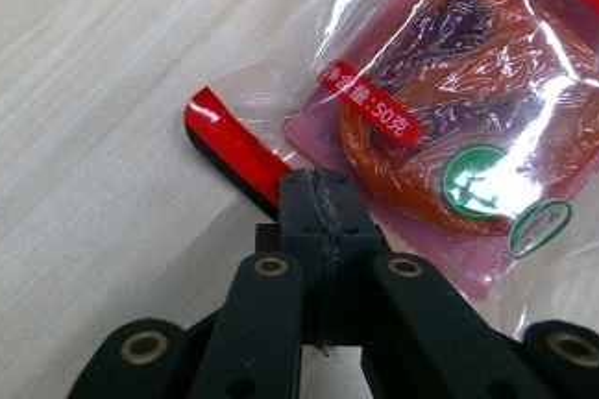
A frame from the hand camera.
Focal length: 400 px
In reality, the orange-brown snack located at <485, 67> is 5.9 centimetres wide.
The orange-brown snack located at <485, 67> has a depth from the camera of 9.8 centimetres.
